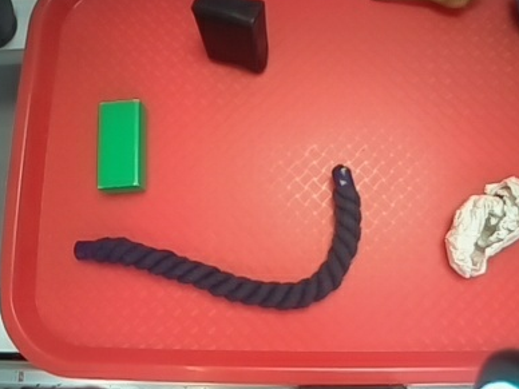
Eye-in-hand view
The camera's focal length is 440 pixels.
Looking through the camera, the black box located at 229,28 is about 27.3 centimeters away.
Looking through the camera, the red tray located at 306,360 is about 27.3 centimeters away.
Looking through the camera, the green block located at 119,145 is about 28.3 centimeters away.
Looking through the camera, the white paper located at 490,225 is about 28.5 centimeters away.
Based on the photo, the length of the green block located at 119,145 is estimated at 6.1 centimeters.
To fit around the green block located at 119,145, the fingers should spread 3.0 centimeters.
